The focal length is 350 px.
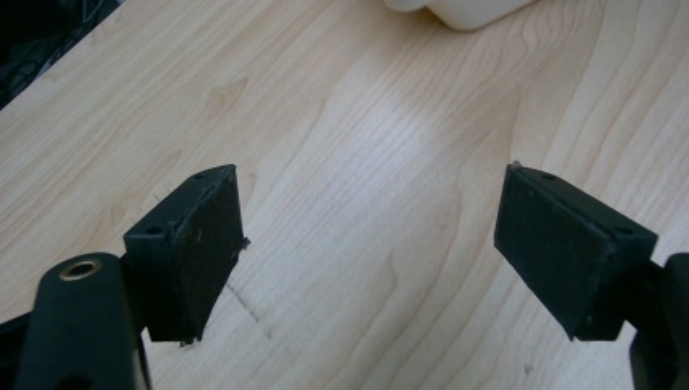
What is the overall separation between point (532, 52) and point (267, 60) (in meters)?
0.171

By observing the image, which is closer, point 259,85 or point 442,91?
point 442,91

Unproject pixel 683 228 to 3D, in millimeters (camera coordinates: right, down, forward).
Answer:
(148, 14, 153)

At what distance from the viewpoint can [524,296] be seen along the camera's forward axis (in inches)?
6.18

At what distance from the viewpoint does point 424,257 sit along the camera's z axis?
173 mm

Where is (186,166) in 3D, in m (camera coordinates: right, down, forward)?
(-0.104, -0.019, 0.231)

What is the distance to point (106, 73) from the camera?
0.949ft

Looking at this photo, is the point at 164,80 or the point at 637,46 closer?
the point at 637,46

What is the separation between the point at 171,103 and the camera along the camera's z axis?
25.7cm

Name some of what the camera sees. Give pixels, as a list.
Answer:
- box (463, 8)

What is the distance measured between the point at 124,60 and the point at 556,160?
1.064ft

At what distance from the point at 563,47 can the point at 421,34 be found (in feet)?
0.269

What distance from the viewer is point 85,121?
27.2cm

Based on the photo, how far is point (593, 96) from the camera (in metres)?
0.184

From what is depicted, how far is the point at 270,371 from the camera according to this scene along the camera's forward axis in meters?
0.170

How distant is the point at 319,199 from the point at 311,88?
7.9cm

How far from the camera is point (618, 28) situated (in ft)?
0.644

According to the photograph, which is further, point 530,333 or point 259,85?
point 259,85
